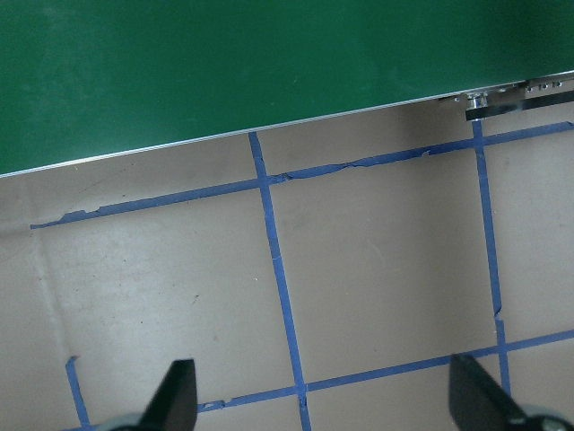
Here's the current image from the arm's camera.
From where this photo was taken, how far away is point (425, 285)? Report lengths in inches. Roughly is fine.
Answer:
About 19 inches.
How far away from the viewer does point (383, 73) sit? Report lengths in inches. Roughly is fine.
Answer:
The camera is 14 inches from point (383, 73).
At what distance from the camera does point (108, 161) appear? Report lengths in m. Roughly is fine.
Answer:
0.44 meters.
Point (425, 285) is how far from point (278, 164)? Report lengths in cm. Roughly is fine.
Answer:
I'd say 22 centimeters.
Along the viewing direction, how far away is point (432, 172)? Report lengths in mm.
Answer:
Maybe 457 millimeters.
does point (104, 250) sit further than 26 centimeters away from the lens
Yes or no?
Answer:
Yes.
